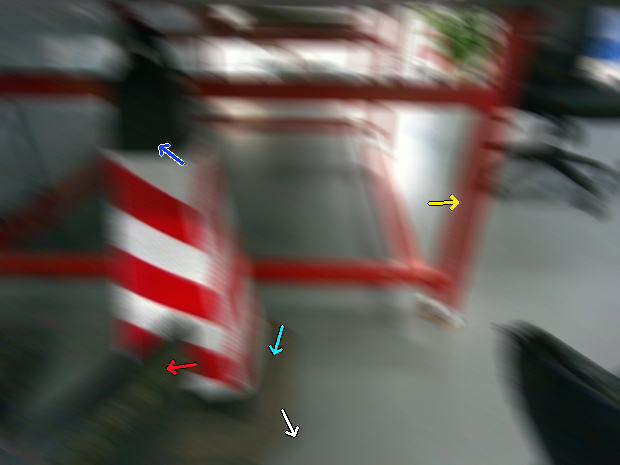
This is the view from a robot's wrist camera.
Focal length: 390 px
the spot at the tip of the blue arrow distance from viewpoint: 19.8 inches
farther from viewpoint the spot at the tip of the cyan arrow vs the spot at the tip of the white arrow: the spot at the tip of the cyan arrow
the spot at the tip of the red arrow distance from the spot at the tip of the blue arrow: 18.8 inches
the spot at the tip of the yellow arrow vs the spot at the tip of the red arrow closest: the spot at the tip of the red arrow
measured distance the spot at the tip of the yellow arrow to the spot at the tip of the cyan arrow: 20.8 inches
